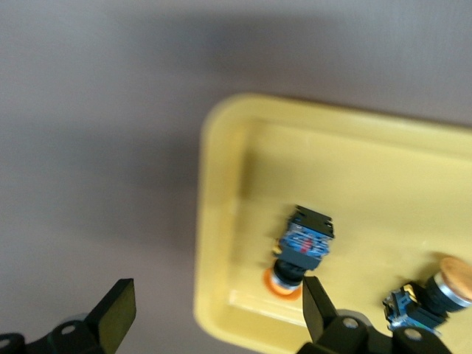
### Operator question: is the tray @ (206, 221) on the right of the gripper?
No

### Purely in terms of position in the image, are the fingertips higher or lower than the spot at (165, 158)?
Lower

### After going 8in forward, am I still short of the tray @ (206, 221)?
No

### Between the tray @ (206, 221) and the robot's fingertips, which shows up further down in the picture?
The robot's fingertips

